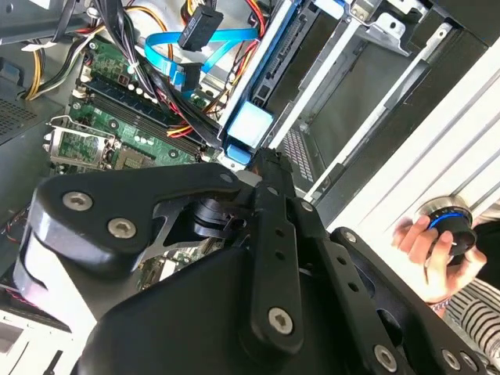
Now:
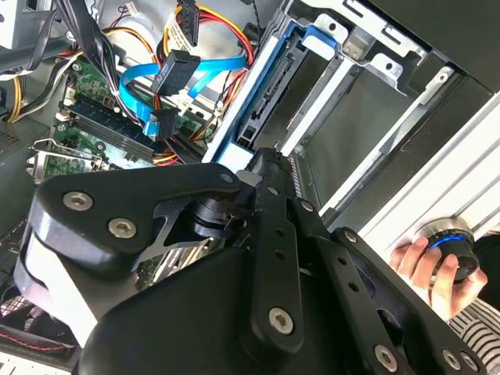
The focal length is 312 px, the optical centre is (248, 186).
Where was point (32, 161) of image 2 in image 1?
[48, 138]
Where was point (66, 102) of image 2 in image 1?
[83, 79]
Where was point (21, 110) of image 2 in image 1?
[39, 88]
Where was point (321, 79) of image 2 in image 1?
[329, 42]
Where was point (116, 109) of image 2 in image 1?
[131, 87]
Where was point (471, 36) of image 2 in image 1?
out of view
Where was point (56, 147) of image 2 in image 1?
[72, 124]
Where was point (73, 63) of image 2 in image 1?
[90, 42]
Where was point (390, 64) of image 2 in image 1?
[393, 23]
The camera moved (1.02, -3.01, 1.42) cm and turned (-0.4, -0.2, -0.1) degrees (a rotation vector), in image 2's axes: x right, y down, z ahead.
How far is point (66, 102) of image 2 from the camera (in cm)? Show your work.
In image 1: (83, 79)
Lens distortion: small
With the camera's turn undone = (83, 79) rotated by (0.4, 0.2, 0.1) degrees = (84, 76)
Disparity in y = 76 - 102 = -26 px
Pixels from centre = 76 - 186 = -110 px
Depth = (focal length * move down - pixels from centre * move ahead) / disparity = (312 * (-3.01) - (-110) * 1.42) / (-26) = (-939.12 - (-156.2)) / (-26) = -782.92 / (-26) = 30.1 cm
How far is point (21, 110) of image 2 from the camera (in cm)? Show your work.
In image 1: (39, 88)
Lens distortion: small
With the camera's turn undone = (39, 88) rotated by (0.4, 0.2, 0.1) degrees = (40, 85)
Disparity in y = 85 - 110 = -25 px
Pixels from centre = 85 - 186 = -101 px
Depth = (focal length * move down - pixels from centre * move ahead) / disparity = (312 * (-3.01) - (-101) * 1.42) / (-25) = (-939.12 - (-143.42)) / (-25) = -795.7 / (-25) = 31.8 cm
